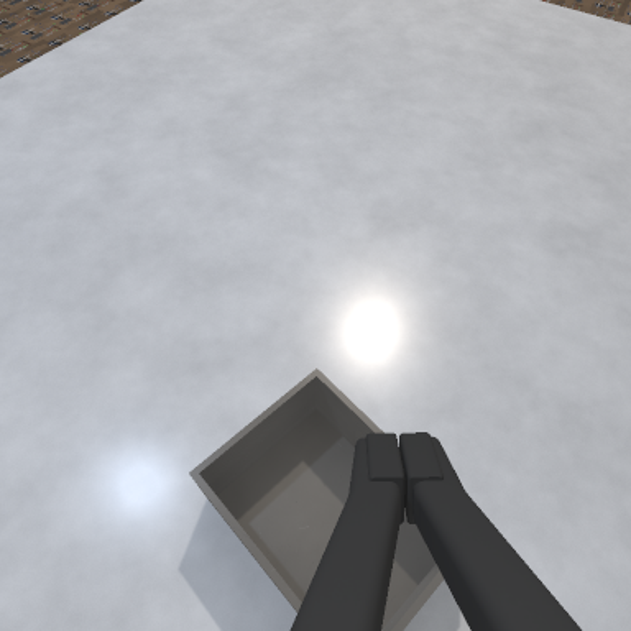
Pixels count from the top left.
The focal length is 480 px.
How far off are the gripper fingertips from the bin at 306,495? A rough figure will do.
About 27 cm straight-line.
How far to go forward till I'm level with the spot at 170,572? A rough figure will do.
16 cm ahead.
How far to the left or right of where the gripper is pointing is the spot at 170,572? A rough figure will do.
Around 14 cm to the left.
